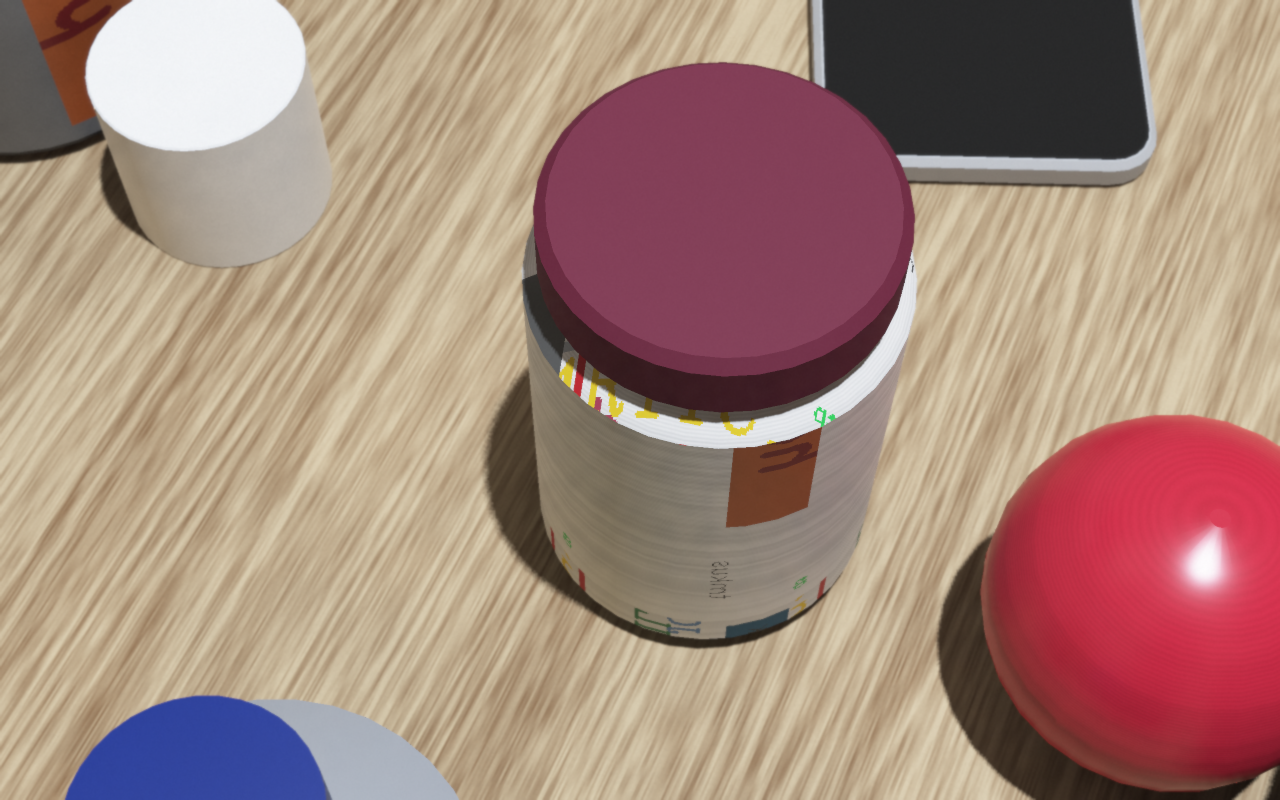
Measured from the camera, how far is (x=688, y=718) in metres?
0.37

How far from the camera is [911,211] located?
0.30 m

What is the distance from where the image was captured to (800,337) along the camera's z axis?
0.29 metres

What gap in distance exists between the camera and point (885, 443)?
400 mm

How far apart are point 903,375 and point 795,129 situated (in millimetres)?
109

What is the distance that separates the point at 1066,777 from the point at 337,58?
228 mm

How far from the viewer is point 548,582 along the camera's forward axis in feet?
1.26

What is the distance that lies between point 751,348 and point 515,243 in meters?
0.14

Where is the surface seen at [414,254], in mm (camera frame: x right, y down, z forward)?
(-49, -32, 423)

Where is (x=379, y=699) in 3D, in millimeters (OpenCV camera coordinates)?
(-50, 57, 372)

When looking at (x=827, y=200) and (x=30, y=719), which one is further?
(x=30, y=719)

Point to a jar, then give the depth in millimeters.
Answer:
(714,342), 291 millimeters

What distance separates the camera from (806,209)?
0.996ft

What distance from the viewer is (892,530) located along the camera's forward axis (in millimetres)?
391

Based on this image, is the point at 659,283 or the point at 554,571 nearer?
the point at 659,283

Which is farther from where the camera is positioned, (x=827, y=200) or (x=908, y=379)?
(x=908, y=379)

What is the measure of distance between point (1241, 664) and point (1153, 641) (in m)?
0.01

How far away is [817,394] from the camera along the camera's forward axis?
0.31 m
